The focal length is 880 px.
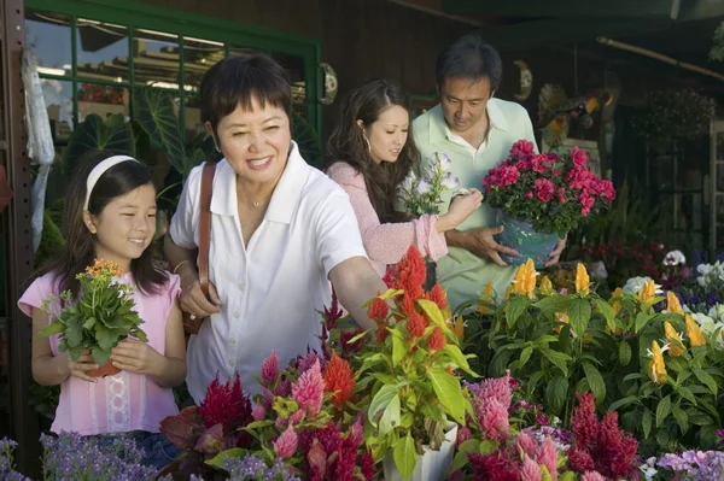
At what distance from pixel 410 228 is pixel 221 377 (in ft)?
2.86

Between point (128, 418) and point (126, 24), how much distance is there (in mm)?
3711

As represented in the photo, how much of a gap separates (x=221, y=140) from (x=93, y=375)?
76 cm

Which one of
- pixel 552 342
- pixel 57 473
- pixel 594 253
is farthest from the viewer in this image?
pixel 594 253

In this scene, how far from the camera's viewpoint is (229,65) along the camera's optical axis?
2.44 m

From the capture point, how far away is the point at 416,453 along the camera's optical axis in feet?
5.97

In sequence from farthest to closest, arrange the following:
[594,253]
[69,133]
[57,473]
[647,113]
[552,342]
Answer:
1. [647,113]
2. [594,253]
3. [69,133]
4. [552,342]
5. [57,473]

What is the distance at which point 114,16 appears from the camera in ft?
18.6

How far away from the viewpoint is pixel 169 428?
195 cm

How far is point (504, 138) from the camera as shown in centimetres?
373

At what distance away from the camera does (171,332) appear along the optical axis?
284 centimetres

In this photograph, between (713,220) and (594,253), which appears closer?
(594,253)

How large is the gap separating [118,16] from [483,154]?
3.08m

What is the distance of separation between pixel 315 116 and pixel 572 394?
4.98m

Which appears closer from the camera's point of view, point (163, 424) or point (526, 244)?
point (163, 424)

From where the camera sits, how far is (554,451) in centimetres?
172

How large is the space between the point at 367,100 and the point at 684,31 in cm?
573

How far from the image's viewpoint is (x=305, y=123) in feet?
21.0

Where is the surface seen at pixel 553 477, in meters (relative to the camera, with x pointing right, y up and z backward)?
(0.37, -0.45, -1.69)

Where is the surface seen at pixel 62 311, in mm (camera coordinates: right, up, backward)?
(-808, -192, -2379)

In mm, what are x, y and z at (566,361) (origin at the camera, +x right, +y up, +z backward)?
(581, -343, -2508)

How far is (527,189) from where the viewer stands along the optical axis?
3.40 meters
